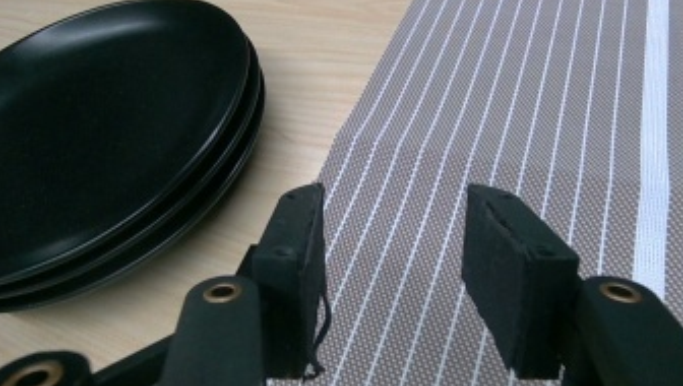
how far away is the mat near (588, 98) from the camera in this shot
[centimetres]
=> 23.1
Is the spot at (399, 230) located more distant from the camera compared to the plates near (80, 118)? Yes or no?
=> no
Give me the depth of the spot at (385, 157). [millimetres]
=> 236
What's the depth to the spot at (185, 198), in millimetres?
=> 199
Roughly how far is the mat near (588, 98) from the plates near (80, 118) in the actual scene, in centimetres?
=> 29.7
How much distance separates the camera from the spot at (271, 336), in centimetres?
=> 7.8
